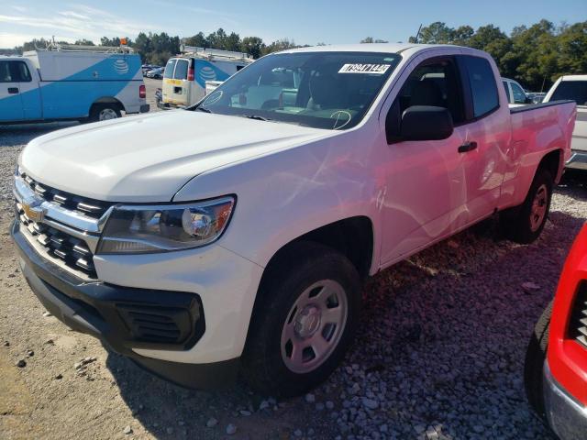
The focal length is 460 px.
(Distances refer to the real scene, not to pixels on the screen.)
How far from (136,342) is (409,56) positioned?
2.45 m

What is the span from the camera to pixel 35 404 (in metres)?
2.46

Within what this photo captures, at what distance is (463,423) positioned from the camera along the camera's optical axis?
2.40 m

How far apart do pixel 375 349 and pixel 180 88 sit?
45.9ft

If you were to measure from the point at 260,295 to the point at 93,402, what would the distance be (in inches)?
46.0

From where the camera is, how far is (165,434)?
2289mm

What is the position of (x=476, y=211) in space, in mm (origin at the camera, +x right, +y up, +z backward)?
(1529, 73, -3826)

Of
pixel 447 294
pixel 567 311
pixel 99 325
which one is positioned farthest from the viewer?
pixel 447 294

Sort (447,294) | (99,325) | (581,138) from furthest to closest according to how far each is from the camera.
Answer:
1. (581,138)
2. (447,294)
3. (99,325)

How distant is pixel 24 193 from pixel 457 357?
274 cm

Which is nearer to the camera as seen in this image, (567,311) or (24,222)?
(567,311)

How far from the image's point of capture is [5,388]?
2570mm

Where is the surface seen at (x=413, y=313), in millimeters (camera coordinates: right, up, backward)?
(906, -712, -3465)

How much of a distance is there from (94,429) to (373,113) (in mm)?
2281

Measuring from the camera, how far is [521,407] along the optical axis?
99.2 inches

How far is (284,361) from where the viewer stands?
2355mm

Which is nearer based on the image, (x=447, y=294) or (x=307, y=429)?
(x=307, y=429)

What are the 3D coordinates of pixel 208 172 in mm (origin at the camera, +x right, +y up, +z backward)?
(-366, 204, -1978)

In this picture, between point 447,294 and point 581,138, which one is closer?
point 447,294

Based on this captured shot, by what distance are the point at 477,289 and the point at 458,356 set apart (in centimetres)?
112

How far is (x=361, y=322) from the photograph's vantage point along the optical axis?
3.32 meters

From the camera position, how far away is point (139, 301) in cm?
189

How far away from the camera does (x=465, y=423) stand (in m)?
2.40
